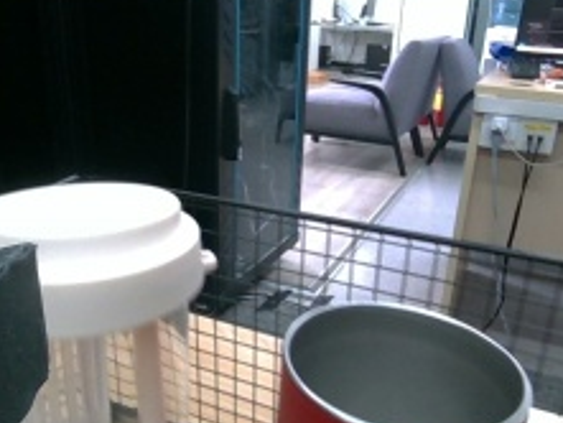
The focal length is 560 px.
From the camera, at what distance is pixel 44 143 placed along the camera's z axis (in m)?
1.435

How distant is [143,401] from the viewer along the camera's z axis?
19.2cm

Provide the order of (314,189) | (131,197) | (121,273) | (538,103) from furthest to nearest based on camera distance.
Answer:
(314,189)
(538,103)
(131,197)
(121,273)

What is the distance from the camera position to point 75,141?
1.433 meters

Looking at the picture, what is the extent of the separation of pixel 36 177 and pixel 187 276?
1.391 m

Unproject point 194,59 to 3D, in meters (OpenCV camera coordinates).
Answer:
(-0.209, -0.363, 1.335)

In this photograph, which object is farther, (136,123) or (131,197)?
(136,123)

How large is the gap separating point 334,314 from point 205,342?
246mm

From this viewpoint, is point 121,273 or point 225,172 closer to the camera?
point 121,273

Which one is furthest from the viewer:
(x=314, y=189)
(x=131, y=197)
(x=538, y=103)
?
(x=314, y=189)

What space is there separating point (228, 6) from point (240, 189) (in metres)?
0.526

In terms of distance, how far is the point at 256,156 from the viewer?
1738mm

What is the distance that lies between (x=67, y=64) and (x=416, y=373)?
4.450 feet

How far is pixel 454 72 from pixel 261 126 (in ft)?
7.162

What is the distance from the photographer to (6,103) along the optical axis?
1.317m

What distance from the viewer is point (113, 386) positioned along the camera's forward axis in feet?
0.630

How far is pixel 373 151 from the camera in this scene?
12.300 ft

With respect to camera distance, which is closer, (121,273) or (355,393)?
(121,273)

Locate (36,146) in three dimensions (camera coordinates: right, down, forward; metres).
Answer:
(-0.633, -0.168, 1.419)

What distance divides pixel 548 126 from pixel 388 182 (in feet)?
5.683

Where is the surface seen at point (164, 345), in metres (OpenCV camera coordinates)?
(-0.041, 0.047, 0.193)

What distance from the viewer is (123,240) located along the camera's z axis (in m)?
0.177

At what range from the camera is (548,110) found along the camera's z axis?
1331 mm
